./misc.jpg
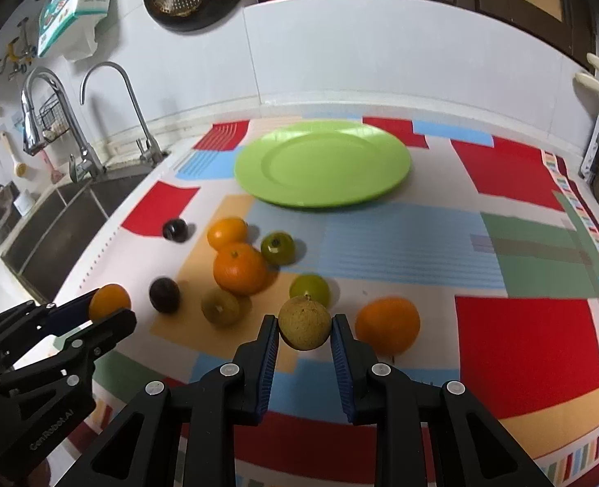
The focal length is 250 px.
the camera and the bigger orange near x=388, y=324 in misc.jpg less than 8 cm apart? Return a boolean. false
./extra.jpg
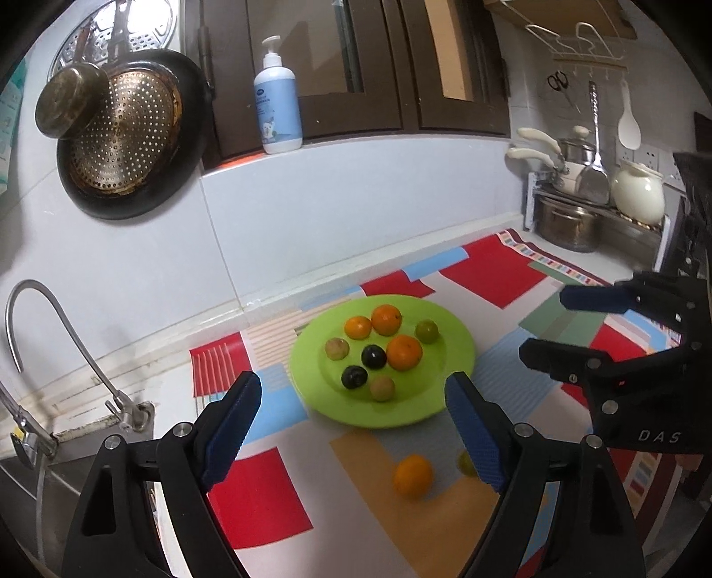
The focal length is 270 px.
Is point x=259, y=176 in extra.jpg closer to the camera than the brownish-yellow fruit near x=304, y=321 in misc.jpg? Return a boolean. false
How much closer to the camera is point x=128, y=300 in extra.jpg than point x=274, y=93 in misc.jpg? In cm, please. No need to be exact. 11 cm
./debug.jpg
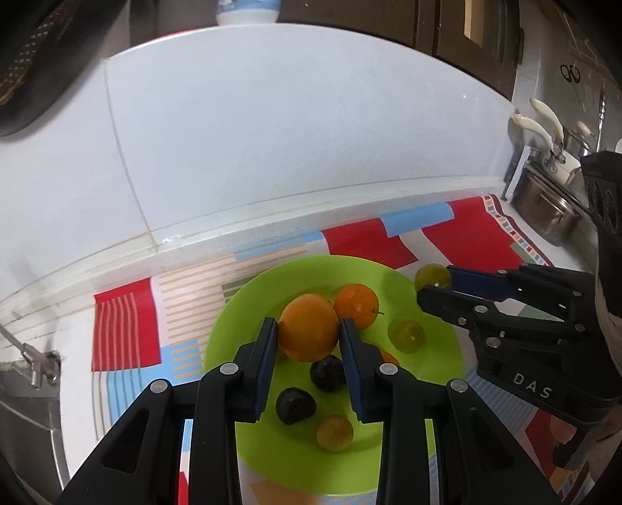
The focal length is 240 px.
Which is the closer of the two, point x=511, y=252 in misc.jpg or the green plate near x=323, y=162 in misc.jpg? point x=511, y=252 in misc.jpg
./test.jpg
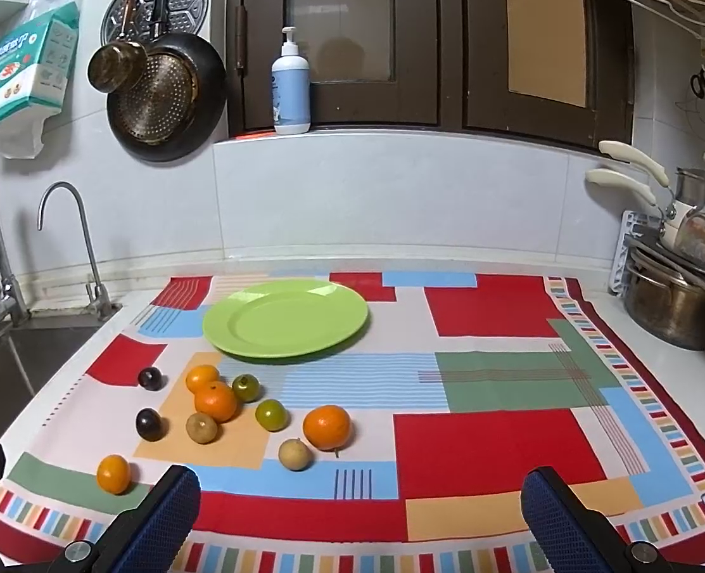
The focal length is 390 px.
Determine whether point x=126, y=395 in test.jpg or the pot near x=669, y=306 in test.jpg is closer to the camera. point x=126, y=395 in test.jpg
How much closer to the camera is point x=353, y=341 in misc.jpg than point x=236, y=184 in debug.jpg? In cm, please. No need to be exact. 13 cm
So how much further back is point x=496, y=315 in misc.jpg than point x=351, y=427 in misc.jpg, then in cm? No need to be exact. ~3 cm
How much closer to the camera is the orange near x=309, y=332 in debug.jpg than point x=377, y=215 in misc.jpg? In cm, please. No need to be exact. 13 cm
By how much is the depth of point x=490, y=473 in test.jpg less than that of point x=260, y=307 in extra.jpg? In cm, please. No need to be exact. 11 cm
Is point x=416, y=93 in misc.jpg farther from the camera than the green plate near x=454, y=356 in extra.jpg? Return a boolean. true
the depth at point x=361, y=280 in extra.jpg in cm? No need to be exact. ~45 cm
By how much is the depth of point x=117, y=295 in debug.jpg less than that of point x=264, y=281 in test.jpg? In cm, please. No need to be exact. 42 cm
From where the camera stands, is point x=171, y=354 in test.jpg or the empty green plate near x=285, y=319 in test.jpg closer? point x=171, y=354 in test.jpg
